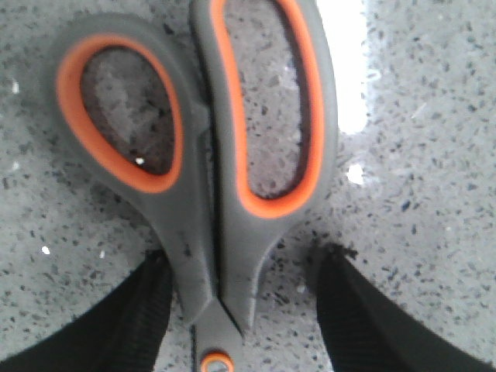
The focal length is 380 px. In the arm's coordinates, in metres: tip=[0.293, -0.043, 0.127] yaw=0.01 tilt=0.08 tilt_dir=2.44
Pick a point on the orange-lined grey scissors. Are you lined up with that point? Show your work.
Orange-lined grey scissors: pixel (194, 170)
Where the gripper would land: (247, 278)
Gap right in the picture ~ -0.017 m
Gap up in the picture ~ 0.032 m
Picture right, in the arm's axes = (cos(yaw), sin(yaw)) = (cos(0.01), sin(0.01)) = (1.000, 0.010)
Picture up, in the arm's axes = (-sin(yaw), cos(yaw)) = (-0.010, 1.000)
Move = gap right * picture right + gap up * picture up = -0.017 * (1.000, 0.010) + 0.032 * (-0.010, 1.000) = (-0.017, 0.032) m
Target = tip + move = (0.293, -0.043) + (-0.017, 0.032) = (0.276, -0.011) m
Length of the move = sqrt((-0.017)**2 + 0.032**2) = 0.036 m
Lined up (within 0.02 m)? 0.036 >= 0.02, so no
